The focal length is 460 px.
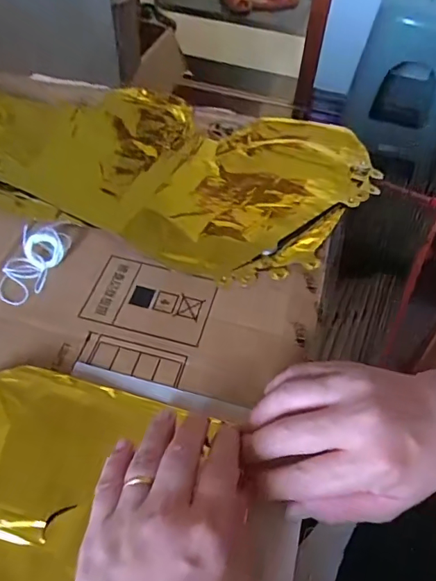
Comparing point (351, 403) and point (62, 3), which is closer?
point (351, 403)

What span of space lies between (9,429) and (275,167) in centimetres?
32.2

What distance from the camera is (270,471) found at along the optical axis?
0.808ft

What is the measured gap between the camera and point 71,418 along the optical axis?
0.276 meters

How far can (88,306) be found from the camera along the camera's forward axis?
1.115 ft

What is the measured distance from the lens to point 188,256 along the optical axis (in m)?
0.376

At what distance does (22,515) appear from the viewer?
0.235 metres

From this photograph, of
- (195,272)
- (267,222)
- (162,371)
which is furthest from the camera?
(267,222)

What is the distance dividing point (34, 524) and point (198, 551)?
10.0 centimetres

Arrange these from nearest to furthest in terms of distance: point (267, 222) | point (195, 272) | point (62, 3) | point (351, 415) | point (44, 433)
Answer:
point (351, 415), point (44, 433), point (195, 272), point (267, 222), point (62, 3)

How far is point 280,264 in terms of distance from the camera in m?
0.377

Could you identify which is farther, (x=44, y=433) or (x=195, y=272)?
(x=195, y=272)

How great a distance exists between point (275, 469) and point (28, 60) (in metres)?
1.448

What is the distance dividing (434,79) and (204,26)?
4.213 ft

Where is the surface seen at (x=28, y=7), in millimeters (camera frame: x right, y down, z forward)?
(-485, -717, 1281)

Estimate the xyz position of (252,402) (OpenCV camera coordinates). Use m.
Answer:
(0.023, 0.075, 0.300)

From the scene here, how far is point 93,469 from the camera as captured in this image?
25.7 centimetres

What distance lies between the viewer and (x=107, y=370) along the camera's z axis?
0.306 metres

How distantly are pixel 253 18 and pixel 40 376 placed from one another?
8.620 feet

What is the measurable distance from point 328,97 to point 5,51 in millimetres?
1168

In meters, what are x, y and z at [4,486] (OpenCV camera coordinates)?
(-0.117, 0.107, 0.243)

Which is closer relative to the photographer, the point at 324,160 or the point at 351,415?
the point at 351,415

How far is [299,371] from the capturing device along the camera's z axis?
0.266 meters
